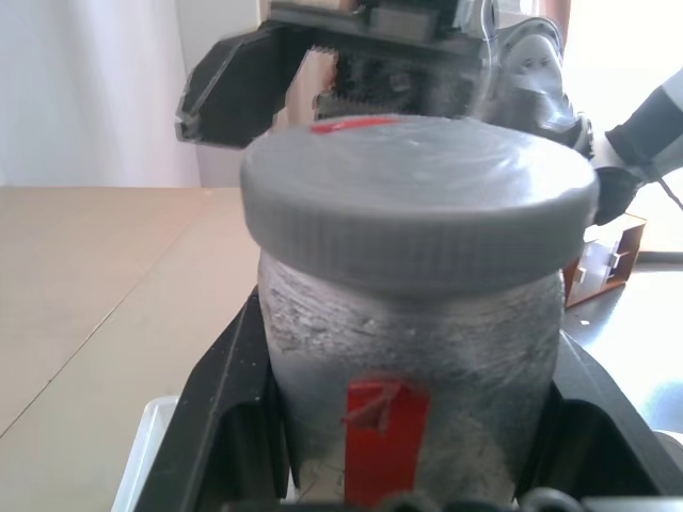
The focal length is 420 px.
Find a jar. Give the pixel, then the depth in centimetres.
(x=411, y=353), 5.7 centimetres
